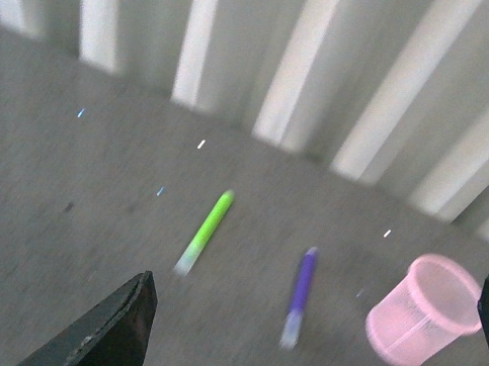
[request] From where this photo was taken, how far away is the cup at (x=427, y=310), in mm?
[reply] 368
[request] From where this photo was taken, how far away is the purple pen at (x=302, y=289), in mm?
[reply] 451
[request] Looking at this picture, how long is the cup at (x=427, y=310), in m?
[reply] 0.130
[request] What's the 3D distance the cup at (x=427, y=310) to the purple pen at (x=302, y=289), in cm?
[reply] 13.8
